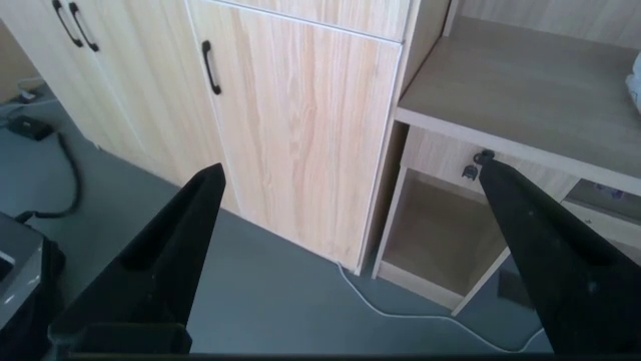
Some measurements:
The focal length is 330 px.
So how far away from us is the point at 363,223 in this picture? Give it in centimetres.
The point at 363,223 has a depth from the camera of 86.8 centimetres.
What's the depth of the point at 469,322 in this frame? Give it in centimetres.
The camera sees the point at 469,322 at a depth of 102.4 centimetres.
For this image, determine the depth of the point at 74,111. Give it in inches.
The camera is separated from the point at 74,111 by 50.0 inches.
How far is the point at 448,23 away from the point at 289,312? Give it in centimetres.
The distance separating the point at 448,23 and the point at 289,312 is roughly 91.4 centimetres.
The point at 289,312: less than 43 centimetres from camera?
no
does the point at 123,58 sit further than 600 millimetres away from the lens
yes
